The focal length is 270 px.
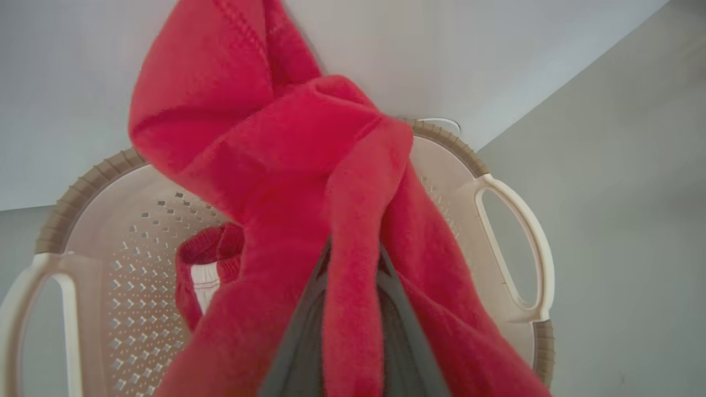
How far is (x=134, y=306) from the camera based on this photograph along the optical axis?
0.228m

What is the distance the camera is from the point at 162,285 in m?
0.256

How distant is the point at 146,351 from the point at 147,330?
0.057ft

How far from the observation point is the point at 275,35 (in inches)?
5.35

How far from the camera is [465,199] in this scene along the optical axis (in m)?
0.233

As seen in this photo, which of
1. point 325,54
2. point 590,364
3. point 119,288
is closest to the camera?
point 325,54

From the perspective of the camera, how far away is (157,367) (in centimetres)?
23.8

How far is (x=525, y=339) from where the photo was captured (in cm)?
19.4

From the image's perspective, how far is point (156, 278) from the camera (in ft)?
0.827

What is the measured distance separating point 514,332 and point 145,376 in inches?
12.00

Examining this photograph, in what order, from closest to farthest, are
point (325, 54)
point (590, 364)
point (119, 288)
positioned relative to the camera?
point (325, 54) → point (119, 288) → point (590, 364)

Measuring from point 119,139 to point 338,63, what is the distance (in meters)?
0.188

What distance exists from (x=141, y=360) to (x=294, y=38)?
27.8 centimetres

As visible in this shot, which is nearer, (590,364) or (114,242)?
(114,242)

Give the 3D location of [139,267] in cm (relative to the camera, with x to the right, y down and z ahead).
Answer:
(-18.9, 4.9, 23.4)

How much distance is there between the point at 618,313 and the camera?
442 mm

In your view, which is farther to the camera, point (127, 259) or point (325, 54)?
point (127, 259)

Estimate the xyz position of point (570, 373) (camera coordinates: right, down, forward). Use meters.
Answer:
(0.336, 0.251, 0.405)

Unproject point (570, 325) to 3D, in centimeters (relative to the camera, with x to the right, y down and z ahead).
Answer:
(35.1, 18.2, 42.5)

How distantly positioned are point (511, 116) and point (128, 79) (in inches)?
11.46

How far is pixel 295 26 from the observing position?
0.134 metres
